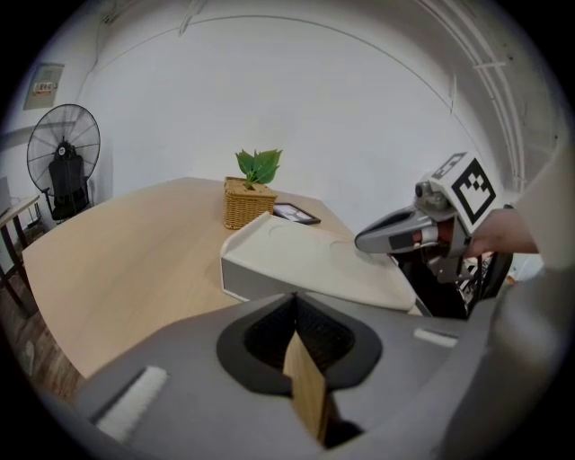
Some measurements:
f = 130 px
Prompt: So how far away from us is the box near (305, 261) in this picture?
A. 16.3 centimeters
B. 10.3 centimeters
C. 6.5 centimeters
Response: A. 16.3 centimeters

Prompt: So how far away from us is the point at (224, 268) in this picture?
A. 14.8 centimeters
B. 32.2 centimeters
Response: A. 14.8 centimeters

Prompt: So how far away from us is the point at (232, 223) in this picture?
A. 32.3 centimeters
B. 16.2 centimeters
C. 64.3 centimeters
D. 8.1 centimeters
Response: A. 32.3 centimeters

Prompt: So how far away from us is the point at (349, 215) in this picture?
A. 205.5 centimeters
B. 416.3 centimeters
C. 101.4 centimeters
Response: C. 101.4 centimeters

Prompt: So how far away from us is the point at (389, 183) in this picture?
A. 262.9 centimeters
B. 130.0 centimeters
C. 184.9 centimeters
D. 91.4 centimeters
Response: D. 91.4 centimeters

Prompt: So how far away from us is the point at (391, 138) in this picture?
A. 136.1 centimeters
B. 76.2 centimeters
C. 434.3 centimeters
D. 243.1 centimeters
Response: B. 76.2 centimeters

